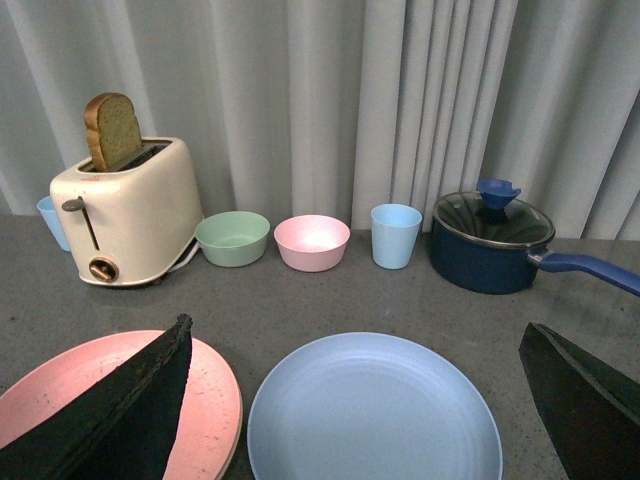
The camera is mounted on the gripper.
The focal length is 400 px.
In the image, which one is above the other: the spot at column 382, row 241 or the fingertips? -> The spot at column 382, row 241.
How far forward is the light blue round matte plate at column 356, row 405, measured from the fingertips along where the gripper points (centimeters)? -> About 19.1 cm.
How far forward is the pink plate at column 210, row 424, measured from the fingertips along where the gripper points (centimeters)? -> About 16.2 cm.
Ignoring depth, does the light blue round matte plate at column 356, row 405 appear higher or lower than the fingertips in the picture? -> Lower.
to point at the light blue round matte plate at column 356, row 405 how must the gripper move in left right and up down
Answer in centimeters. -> Right by 2.8 cm; down by 27.2 cm.
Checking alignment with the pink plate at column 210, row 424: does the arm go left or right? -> Left.
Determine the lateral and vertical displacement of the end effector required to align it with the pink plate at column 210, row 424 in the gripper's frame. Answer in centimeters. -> Left by 11.2 cm; down by 26.4 cm.
